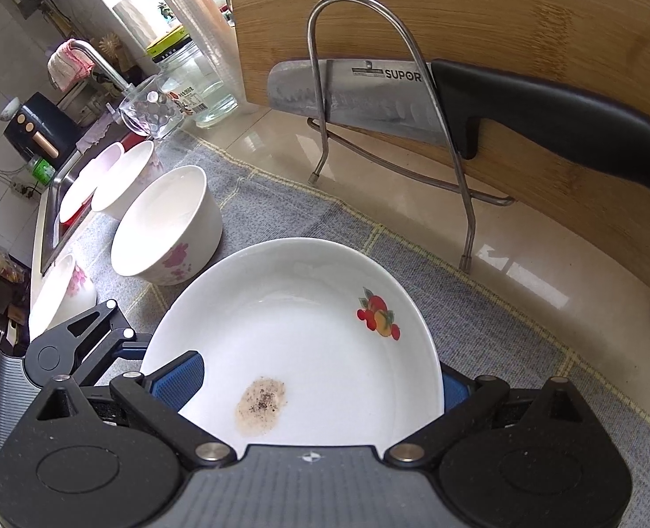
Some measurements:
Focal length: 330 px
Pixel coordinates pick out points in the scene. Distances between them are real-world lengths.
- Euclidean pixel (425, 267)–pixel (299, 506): 17.1 cm
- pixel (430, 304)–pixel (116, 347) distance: 19.9 cm
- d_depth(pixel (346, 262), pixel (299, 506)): 10.3 cm
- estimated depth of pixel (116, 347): 18.0 cm
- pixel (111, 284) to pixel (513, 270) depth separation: 13.9 cm
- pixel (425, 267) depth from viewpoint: 19.5 cm
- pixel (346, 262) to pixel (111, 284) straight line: 30.0 cm
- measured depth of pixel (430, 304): 18.3 cm
